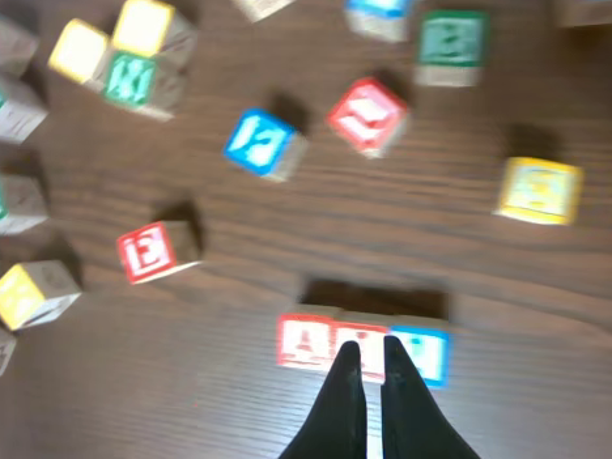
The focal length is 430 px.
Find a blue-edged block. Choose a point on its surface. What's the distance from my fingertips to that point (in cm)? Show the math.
Where the fingertips would meet: pixel (359, 377), depth ≈ 9.5 cm
Blue-edged block: pixel (258, 143), depth ≈ 23.7 cm
Ahead = object depth − fingertip depth = 23.7 − 9.5 = 14.2 cm
Right of the fingertips ≈ -5.7 cm
Down from the fingertips ≈ -7.9 cm
Distance = √(ahead² + right² + down²) = √(14.2² + (-5.7)² + (-7.9)²) = 17.2 cm
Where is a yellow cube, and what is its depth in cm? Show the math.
Location: (540, 190)
Edges: (533, 221), (545, 161)
Apparent size = √((545 − 533)² + (221 − 161)²) = 61 px
Physical size ≈ 3.1 cm
Depth = focal length × physical size / apparent size = 430 × 3.1 / 61 = 21.9 cm
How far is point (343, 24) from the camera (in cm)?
26.3
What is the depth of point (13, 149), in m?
0.298
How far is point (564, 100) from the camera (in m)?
0.242
